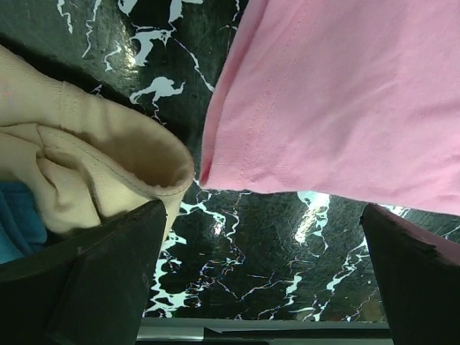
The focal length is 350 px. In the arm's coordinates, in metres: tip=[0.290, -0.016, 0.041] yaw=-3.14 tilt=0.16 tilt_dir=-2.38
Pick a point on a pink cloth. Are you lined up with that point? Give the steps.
Pink cloth: pixel (385, 78)
Going straight down, the gripper lands at: (261, 180)
Error right in the image: about 0.054 m
Error up in the image: about 0.045 m
Image right, in the arm's axes = (cos(yaw), sin(yaw)) = (cos(-3.14), sin(-3.14)) = (-1.000, -0.002)
Image up, in the arm's axes = (-sin(yaw), cos(yaw)) = (0.002, -1.000)
Move = error right * image right + error up * image up = 0.054 * (-1.000, -0.002) + 0.045 * (0.002, -1.000) = (-0.054, -0.045) m
Goal = tip + move = (0.290, -0.016) + (-0.054, -0.045) = (0.236, -0.061) m
Length of the move = sqrt((-0.054)^2 + (-0.045)^2) = 0.070 m
Lined up (within 0.02 m)? 0.070 >= 0.02, so no
